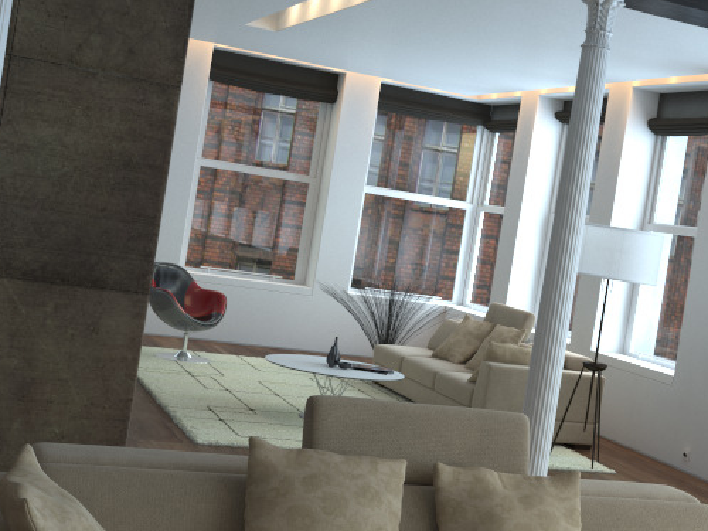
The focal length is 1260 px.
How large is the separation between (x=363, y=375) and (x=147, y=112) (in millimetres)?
3393

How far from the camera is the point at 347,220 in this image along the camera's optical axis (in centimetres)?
1358

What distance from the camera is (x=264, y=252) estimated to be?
13669mm

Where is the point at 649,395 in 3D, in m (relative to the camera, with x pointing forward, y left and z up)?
(9.82, -2.34, -1.04)

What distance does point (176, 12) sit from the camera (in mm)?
6106

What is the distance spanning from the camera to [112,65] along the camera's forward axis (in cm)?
604

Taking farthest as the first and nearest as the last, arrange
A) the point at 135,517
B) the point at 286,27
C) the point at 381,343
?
the point at 381,343, the point at 286,27, the point at 135,517

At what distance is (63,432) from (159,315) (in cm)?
519

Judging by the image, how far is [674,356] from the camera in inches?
399

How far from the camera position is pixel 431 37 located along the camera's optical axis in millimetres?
9851

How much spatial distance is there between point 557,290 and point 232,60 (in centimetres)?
752

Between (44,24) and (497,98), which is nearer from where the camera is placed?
(44,24)

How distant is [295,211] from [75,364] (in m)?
7.73

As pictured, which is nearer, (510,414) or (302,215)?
(510,414)

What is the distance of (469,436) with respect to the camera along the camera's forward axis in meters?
4.19

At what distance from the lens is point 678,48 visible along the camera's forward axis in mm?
8391

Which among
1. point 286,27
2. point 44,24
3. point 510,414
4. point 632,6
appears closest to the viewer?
point 510,414

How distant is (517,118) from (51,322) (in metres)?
8.34

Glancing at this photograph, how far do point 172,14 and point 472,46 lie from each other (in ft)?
14.0

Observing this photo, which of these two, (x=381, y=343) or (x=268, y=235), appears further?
(x=268, y=235)

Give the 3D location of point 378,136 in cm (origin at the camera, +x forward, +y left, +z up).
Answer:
(1398, -28, 143)

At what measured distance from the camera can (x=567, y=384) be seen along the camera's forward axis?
31.1ft

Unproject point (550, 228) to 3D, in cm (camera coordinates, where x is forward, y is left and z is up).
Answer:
(1256, -198, 37)
